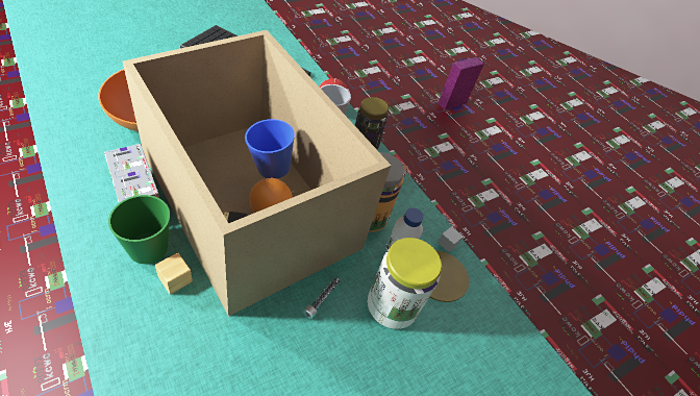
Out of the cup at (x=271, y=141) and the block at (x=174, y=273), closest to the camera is the block.
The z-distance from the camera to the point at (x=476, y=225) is 211.8 cm.
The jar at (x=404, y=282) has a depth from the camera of 65.8 cm.
